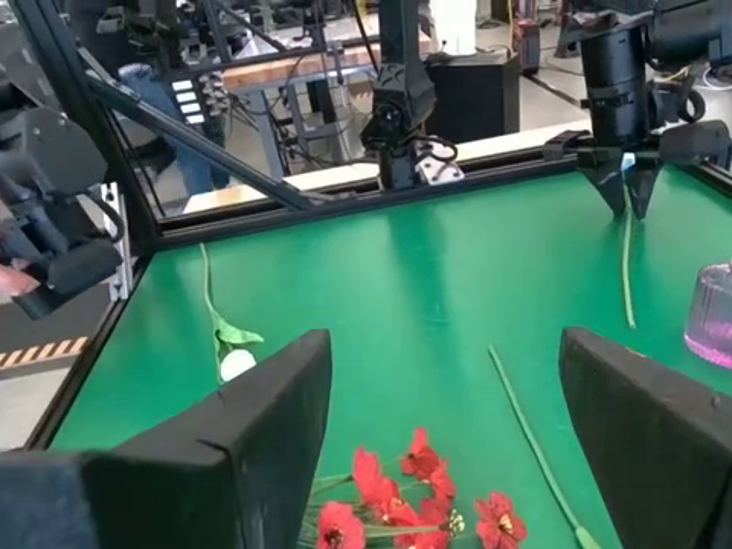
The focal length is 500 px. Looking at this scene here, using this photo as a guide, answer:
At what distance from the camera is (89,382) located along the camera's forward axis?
492 millimetres

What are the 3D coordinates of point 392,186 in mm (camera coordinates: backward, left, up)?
(-683, -38, 121)

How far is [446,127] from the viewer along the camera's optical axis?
261.1cm

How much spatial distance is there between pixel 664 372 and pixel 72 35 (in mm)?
677

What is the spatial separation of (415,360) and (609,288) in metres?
0.203

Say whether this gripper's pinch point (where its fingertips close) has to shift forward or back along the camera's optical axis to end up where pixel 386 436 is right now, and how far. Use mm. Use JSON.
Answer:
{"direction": "forward", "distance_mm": 262}

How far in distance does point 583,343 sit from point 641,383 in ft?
0.061

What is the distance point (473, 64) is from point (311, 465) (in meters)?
2.595

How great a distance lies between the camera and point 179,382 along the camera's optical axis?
46.8cm

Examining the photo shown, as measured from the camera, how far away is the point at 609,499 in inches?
3.33

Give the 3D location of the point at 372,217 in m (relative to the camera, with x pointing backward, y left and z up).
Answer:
(-0.671, -0.011, 0.078)

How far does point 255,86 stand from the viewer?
1831 mm

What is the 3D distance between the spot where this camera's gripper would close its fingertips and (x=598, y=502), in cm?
26.0

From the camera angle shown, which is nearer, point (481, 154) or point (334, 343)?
point (334, 343)

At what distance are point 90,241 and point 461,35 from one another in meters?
4.456

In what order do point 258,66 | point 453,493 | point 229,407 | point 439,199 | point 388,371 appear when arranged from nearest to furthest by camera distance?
point 229,407 → point 453,493 → point 388,371 → point 439,199 → point 258,66

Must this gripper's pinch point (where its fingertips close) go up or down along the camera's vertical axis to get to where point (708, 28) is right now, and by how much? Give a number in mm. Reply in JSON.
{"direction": "up", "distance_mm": 232}

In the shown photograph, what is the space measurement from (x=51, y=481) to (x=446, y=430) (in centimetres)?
35.3

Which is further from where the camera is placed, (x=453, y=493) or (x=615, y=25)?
(x=615, y=25)

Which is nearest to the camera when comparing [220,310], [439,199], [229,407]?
[229,407]

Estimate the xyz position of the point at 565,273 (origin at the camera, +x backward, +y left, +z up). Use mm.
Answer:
(-493, -203, 1)

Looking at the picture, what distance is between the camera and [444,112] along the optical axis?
2.573m

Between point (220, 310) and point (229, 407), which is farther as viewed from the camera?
point (220, 310)

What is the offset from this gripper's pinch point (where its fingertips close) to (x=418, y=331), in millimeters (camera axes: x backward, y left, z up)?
(-355, -33, -36)

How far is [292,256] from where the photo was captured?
0.623 metres

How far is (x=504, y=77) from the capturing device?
2379 mm

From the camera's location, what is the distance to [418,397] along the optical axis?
0.395 metres
